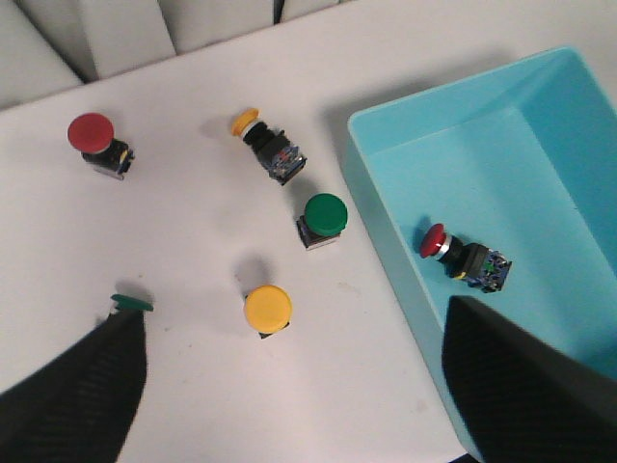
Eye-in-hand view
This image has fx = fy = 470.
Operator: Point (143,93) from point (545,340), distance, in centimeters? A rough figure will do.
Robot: 48
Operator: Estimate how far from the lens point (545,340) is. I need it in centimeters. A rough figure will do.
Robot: 46
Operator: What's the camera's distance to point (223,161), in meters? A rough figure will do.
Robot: 0.49
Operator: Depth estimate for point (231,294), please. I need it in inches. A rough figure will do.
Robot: 18
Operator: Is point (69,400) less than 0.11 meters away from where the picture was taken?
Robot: yes
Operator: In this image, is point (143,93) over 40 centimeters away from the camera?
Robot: yes
